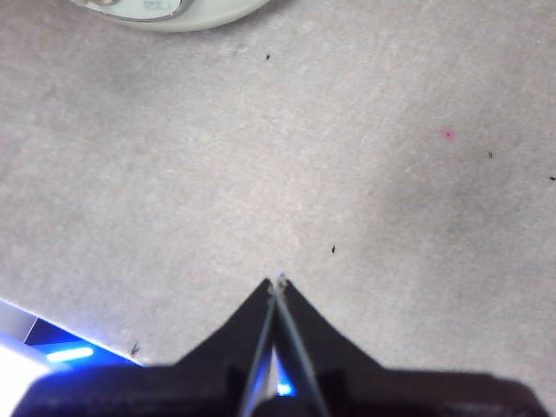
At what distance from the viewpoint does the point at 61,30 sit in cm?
34.1

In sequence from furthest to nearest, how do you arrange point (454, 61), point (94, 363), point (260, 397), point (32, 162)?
point (454, 61) → point (32, 162) → point (94, 363) → point (260, 397)

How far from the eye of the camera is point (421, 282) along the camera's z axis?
317 millimetres

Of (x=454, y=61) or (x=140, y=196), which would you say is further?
(x=454, y=61)

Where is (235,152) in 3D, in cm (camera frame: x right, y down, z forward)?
(-3.4, -4.5, 33.0)

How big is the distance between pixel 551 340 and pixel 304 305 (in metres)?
0.295

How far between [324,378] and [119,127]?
30.8 cm

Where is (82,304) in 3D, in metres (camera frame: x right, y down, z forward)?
(-0.144, 0.071, 0.308)

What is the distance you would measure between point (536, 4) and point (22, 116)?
1.445ft

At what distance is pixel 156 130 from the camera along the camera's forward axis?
13.03 inches

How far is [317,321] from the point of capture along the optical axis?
0.099m

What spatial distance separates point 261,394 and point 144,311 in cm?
23.3

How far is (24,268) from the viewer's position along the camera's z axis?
0.310 meters

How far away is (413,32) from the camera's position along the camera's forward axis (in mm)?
349

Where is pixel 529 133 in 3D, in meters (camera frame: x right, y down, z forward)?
(0.206, -0.061, 0.337)

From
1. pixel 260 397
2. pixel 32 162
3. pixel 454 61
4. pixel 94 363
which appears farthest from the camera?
pixel 454 61

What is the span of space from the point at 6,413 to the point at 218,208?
212 mm

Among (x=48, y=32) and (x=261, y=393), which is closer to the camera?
(x=261, y=393)

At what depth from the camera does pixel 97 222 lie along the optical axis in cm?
31.8

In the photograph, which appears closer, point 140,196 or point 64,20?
point 140,196

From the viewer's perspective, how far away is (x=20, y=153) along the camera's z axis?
12.78 inches

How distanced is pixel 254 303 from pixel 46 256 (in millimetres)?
265

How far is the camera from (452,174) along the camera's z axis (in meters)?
0.331
